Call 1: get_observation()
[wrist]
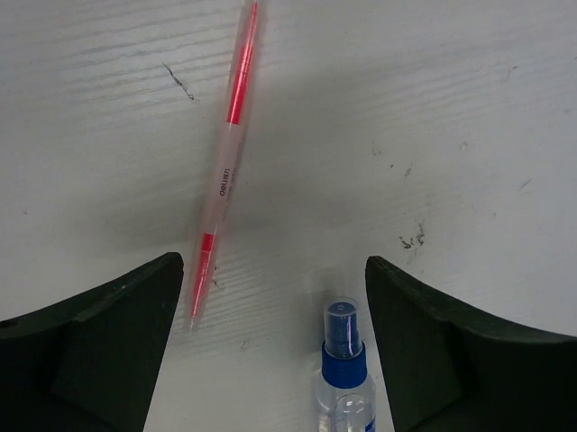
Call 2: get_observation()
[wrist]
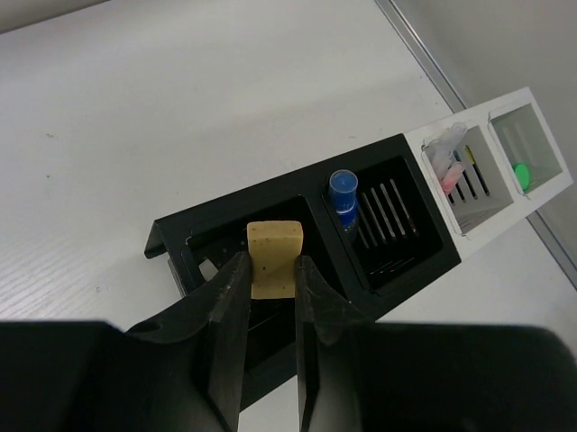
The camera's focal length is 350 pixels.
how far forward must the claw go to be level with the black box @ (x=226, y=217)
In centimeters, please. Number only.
4.0
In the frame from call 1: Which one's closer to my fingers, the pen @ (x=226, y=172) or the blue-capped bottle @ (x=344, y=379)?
pen
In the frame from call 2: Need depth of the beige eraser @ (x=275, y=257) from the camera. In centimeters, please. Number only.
13.9
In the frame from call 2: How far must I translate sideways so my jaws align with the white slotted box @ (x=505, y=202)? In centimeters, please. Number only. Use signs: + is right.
+19.3
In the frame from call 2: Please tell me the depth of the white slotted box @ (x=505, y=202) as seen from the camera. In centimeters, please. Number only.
29.8
